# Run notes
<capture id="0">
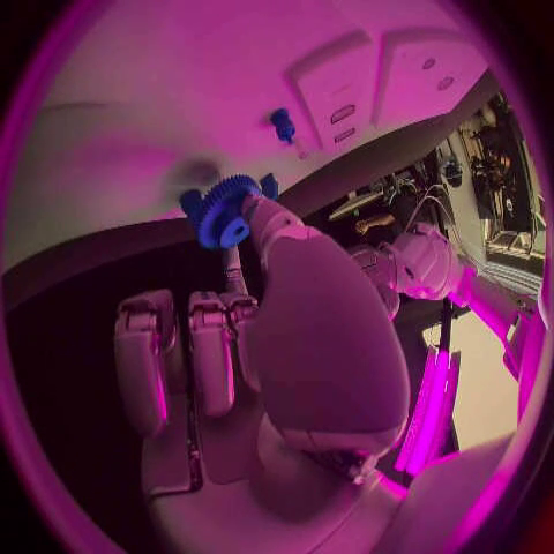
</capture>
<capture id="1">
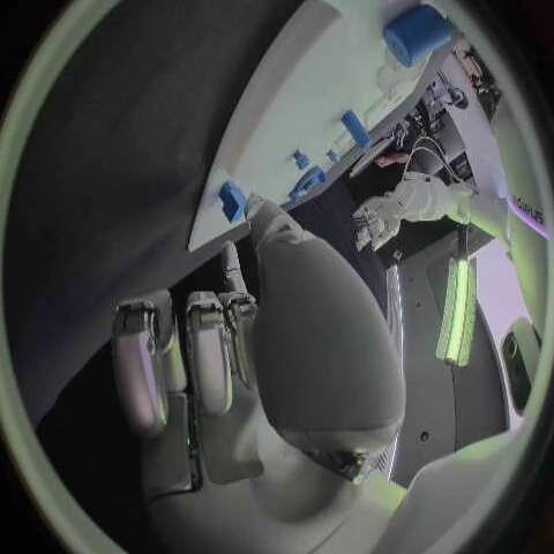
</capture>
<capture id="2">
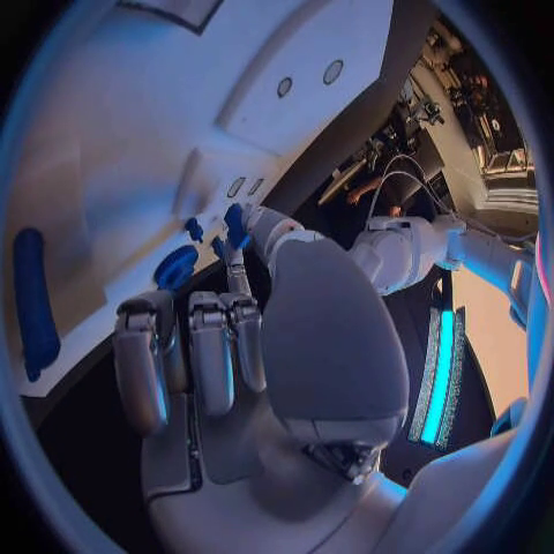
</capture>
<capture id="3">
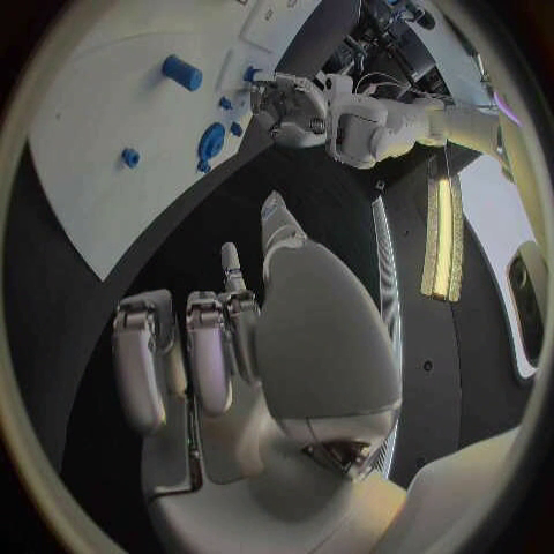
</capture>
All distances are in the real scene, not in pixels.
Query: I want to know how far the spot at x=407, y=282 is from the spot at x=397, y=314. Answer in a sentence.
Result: They're about 30.9 centimetres apart.
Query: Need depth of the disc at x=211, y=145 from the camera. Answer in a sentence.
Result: Its depth is about 22.3 centimetres.
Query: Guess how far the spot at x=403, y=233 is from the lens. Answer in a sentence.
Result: The camera is 152.3 centimetres from the spot at x=403, y=233.
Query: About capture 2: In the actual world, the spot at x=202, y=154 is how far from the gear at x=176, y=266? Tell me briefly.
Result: Best guess: 11.7 centimetres.
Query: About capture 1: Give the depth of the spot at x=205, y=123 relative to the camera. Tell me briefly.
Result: Somewhere near 6.9 centimetres.
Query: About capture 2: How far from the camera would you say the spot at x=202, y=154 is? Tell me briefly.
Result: About 8.4 centimetres from the camera.
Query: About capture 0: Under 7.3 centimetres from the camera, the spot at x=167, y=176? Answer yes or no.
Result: no
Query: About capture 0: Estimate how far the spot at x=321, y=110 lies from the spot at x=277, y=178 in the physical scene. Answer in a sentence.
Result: My estimate is 11.5 centimetres.
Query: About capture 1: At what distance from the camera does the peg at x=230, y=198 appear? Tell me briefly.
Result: Approximately 12.2 centimetres.
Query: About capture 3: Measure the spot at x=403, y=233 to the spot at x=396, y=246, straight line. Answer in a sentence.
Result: I get 17.0 centimetres.
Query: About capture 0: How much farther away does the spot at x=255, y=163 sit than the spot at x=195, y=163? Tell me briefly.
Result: Just about 4.3 centimetres.
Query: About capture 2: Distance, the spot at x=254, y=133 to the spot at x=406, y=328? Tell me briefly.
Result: About 216.5 centimetres, straight-line.
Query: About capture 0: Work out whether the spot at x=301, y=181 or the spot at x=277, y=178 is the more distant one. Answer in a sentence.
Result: It's the spot at x=301, y=181.
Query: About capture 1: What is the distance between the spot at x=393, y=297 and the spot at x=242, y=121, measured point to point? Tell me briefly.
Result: Around 260.8 centimetres, point to point.
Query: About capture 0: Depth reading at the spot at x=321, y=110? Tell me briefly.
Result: Looks like 9.2 centimetres.
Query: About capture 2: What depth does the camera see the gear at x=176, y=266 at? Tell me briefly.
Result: Roughly 16.2 centimetres from the viewpoint.
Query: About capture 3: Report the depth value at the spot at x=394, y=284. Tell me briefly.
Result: 141.5 centimetres or so.
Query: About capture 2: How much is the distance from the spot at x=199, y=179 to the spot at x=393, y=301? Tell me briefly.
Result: Somewhere around 252.0 centimetres.
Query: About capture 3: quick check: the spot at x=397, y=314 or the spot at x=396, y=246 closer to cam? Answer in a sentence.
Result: The nearer one is the spot at x=397, y=314.
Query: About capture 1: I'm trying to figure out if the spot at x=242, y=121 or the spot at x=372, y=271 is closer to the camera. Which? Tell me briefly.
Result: The spot at x=242, y=121, by the look of it.
